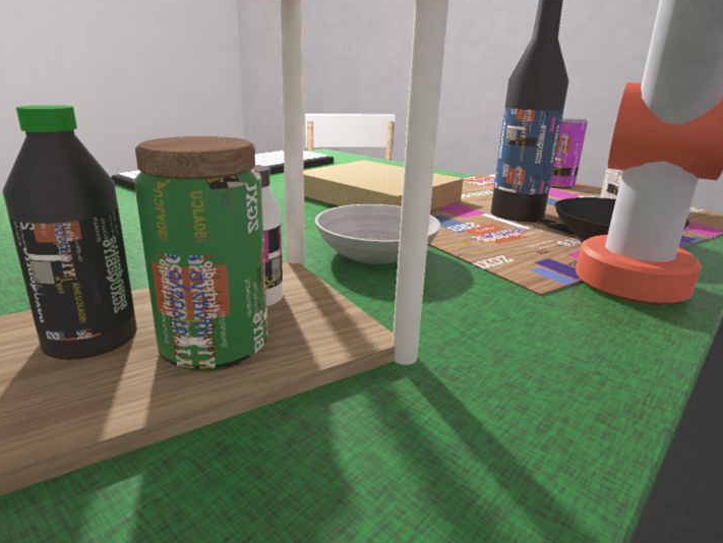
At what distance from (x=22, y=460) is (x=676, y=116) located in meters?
0.505

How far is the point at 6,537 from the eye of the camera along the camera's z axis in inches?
8.35

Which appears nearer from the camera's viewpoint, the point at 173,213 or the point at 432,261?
the point at 173,213

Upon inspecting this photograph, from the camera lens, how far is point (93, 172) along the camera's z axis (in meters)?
0.294

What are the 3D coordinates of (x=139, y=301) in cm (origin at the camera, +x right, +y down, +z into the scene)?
(-18.4, 2.5, 39.7)

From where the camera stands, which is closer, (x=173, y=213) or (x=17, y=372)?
(x=173, y=213)

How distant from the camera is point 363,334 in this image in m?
0.362

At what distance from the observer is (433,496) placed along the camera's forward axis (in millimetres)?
243

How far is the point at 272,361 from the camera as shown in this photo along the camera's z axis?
12.75 inches

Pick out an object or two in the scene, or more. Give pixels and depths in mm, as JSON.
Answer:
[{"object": "box", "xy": [372, 185], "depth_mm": 701}, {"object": "jar", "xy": [203, 248], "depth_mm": 273}, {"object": "bottle", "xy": [68, 239], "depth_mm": 287}]

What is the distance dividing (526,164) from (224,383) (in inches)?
20.24

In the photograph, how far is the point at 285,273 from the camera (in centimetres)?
46.2

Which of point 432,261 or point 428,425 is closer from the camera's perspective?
point 428,425

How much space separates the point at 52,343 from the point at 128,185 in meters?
0.550

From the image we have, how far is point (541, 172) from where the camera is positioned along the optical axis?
25.83 inches

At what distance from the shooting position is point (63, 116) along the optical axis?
0.279 m

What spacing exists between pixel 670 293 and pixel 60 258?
48.7 centimetres

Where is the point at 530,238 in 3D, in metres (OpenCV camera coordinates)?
(0.213, -0.042, 0.615)
